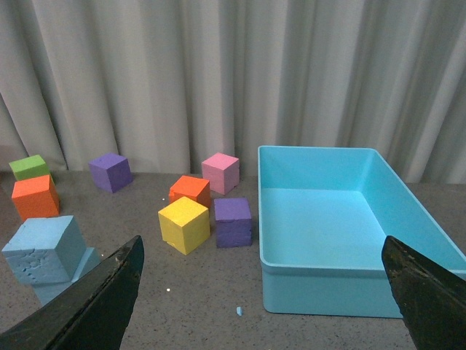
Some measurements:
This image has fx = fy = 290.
### What's the move from fingertips to the cracked block at (44, 251), per gripper axis? Roughly is fine. Use a full sentence.
To bring the fingertips to the cracked block at (44, 251), the gripper must move 220 millimeters left, 163 millimeters down and 161 millimeters forward.

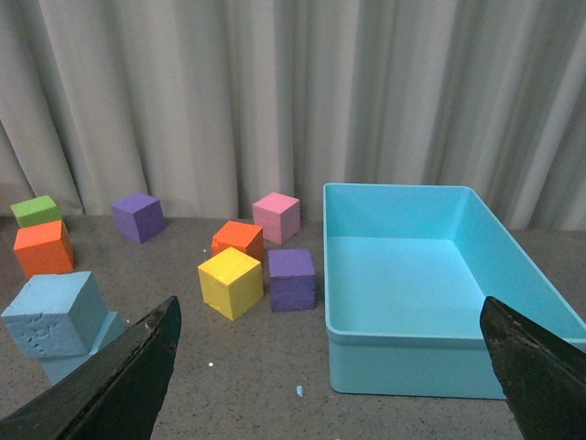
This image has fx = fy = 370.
### What's the move from fingertips to the cracked block at (53, 320), per gripper axis? Roughly is fine. Use a full sentence.
To bring the fingertips to the cracked block at (53, 320), the gripper must move 224 millimeters left, 167 millimeters down and 161 millimeters forward.

